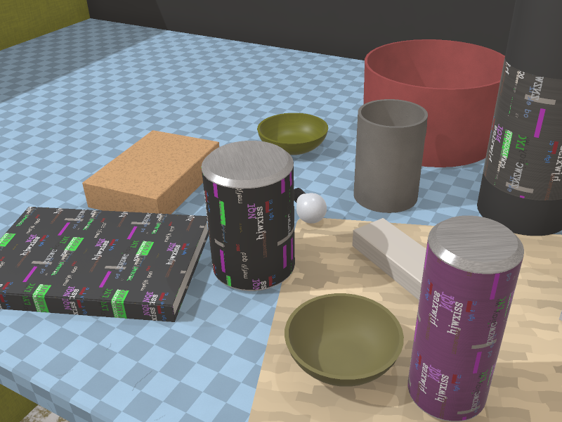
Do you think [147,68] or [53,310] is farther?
[147,68]

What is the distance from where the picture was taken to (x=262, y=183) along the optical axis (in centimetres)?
44.6

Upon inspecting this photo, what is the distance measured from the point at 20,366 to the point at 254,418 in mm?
183

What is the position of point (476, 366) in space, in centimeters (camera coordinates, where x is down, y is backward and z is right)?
(9.5, -35.9, 11.9)

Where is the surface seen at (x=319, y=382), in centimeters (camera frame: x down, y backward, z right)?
(12.3, -42.1, 2.8)

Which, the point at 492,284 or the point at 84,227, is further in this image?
the point at 84,227

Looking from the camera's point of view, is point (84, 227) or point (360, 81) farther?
point (360, 81)

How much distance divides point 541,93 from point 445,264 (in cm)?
24.2

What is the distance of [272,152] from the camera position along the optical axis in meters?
0.480

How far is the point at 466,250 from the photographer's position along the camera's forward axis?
328 mm

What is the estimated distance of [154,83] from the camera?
36.05 inches

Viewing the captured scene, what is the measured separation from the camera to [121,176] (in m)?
0.613

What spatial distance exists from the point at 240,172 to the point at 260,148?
4.2cm

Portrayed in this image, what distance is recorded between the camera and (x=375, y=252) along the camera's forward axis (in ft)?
1.718

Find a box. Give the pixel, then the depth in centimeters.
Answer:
[150,174], 61.5 centimeters

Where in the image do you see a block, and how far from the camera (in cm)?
[392, 253], 51.2 cm

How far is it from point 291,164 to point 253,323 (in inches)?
5.15

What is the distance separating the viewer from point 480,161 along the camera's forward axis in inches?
26.97

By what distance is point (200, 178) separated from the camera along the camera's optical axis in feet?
2.136
